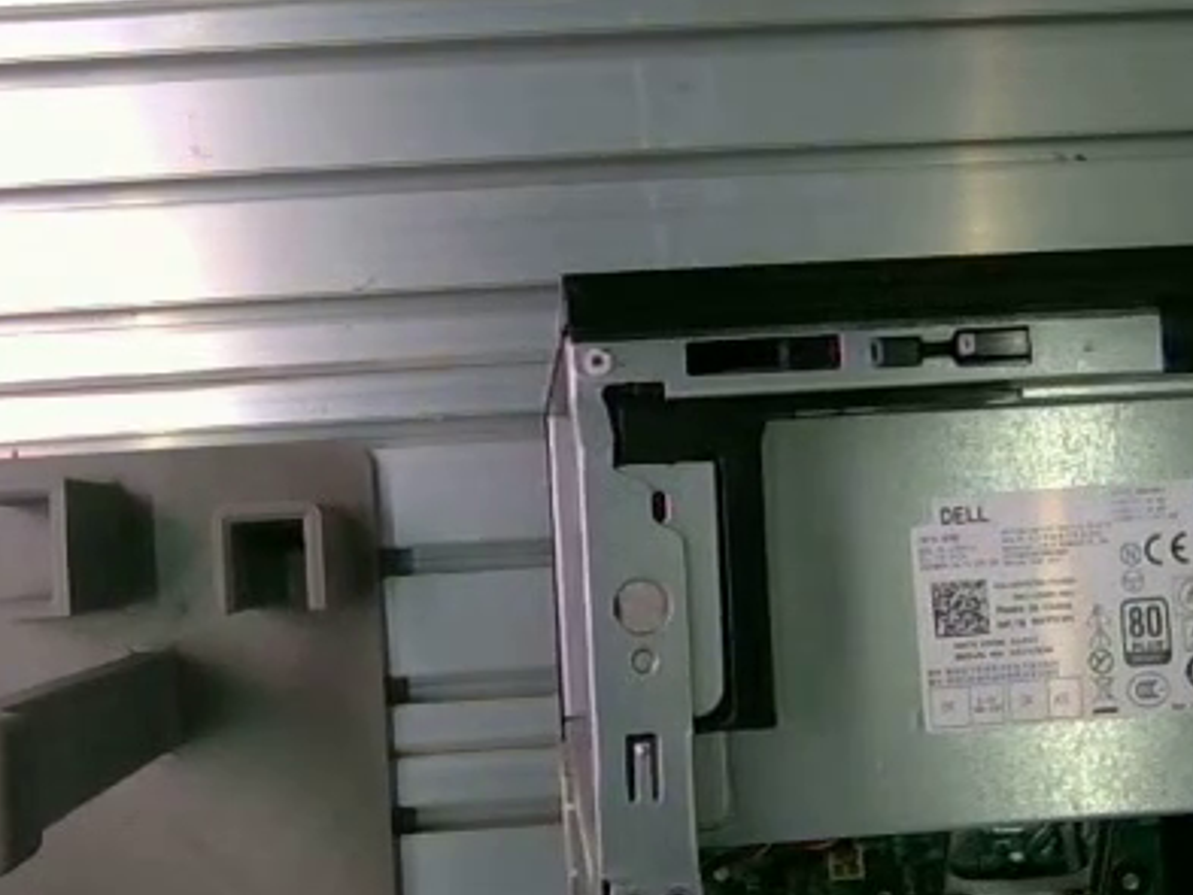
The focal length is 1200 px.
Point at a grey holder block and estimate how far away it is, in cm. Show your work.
Location: (98, 523)
Edge pixels: (45, 486), (64, 618)
Apparent span = sqrt((64 - 45)^2 + (618 - 486)^2) = 133 px
Actual span ≈ 3.7 cm
Distance = focal length * actual span / apparent span = 1200 * 3.7 / 133 = 33.4 cm
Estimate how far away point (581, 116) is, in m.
0.380
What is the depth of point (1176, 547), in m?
0.218
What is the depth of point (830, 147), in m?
0.381
